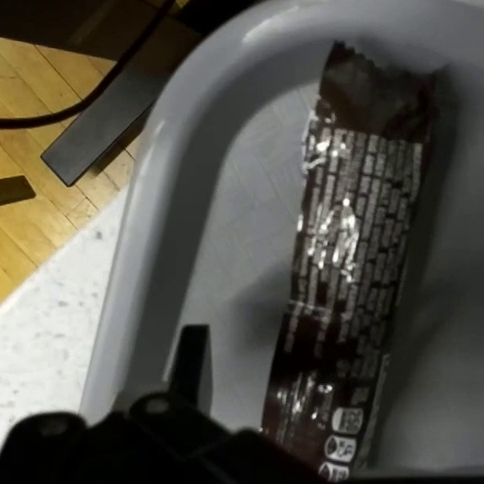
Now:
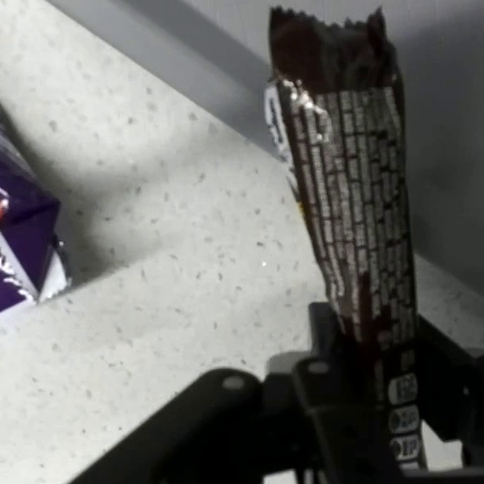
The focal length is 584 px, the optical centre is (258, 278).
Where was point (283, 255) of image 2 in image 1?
out of view
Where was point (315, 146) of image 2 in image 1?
moved
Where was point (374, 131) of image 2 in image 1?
moved
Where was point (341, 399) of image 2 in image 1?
on the gripper
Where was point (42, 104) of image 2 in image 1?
out of view
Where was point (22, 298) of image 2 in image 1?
out of view
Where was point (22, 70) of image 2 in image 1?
out of view
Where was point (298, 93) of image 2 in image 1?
moved
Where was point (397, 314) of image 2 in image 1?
moved
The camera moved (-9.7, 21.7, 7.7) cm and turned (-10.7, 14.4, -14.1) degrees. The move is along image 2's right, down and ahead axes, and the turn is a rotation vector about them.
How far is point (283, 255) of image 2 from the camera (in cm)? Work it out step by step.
Same point in image 1: out of view, so can't triangulate
Depth: about 21.2 cm
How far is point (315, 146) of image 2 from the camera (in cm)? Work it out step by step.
Same point in image 1: it moved, so can't triangulate
Depth: about 12.7 cm
